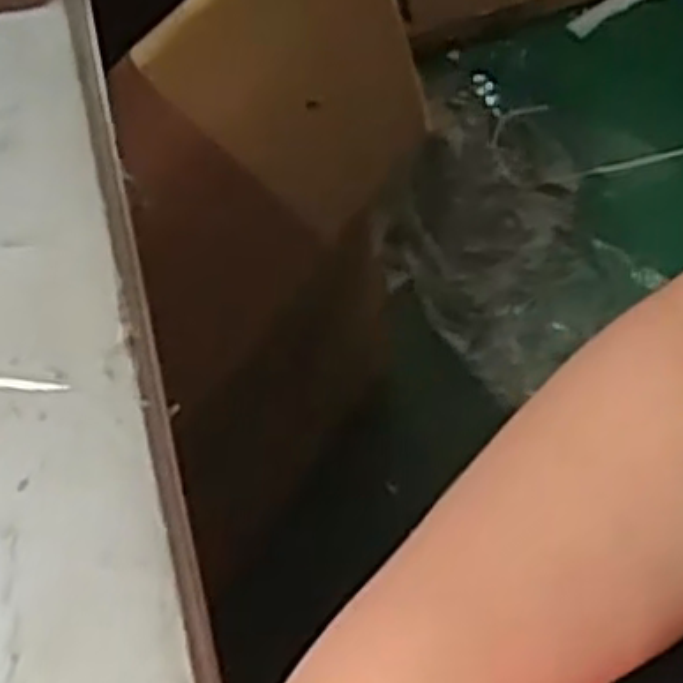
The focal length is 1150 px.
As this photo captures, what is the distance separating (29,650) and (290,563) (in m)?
0.708

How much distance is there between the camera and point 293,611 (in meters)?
1.102

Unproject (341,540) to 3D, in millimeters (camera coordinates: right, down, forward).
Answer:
(2, 187, 1103)

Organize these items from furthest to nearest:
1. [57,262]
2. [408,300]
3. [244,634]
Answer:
[408,300]
[244,634]
[57,262]

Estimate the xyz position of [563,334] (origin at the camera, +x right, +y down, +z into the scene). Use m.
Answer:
(0.232, -0.007, 1.183)

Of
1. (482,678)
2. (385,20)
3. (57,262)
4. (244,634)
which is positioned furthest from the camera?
(244,634)

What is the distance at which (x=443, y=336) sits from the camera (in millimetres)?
1162

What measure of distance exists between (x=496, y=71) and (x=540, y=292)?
1.058ft

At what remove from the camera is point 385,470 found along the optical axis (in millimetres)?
1089

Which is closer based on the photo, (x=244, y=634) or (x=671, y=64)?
(x=244, y=634)

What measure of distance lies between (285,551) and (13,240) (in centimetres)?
65.9

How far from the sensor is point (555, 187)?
124.5cm

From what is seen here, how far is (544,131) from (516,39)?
121 millimetres

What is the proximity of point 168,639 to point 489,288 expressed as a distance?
2.738 feet

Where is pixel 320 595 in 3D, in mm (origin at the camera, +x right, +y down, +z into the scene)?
(-18, 240, 1113)

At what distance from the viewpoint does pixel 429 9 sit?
127.0 centimetres

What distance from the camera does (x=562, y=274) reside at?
3.880 feet

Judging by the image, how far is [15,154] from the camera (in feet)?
1.633

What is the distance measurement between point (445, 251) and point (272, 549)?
0.347 m

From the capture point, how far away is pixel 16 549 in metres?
0.410

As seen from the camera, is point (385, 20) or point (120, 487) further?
point (385, 20)

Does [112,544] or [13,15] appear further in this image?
[13,15]

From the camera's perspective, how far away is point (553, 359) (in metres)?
1.185
